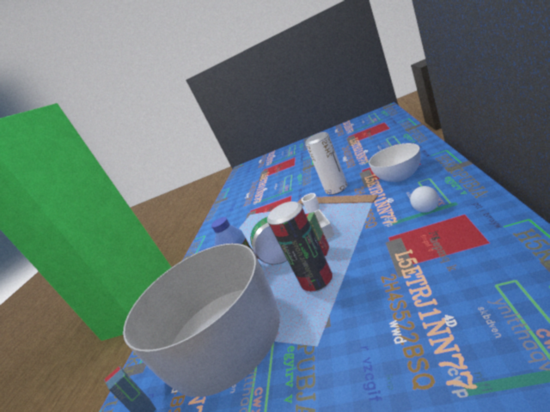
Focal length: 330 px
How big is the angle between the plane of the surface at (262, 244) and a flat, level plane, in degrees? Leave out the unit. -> 90
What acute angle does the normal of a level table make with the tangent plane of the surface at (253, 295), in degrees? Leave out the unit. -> 1
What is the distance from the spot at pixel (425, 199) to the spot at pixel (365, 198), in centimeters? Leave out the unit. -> 15
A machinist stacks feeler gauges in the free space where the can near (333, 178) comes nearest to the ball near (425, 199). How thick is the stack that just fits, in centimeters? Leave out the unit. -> 20
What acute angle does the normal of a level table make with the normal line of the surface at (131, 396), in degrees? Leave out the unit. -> 90
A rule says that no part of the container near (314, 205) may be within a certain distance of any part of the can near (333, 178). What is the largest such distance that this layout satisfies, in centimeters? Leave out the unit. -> 4
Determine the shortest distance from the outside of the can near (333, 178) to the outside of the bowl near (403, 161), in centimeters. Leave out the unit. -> 6
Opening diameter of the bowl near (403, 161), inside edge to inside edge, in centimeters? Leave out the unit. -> 10
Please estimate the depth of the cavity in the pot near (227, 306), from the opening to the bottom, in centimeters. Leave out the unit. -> 9
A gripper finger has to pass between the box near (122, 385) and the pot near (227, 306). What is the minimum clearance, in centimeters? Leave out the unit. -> 2
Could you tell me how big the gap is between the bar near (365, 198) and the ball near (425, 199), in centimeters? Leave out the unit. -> 9
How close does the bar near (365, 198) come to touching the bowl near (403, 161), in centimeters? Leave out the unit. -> 4
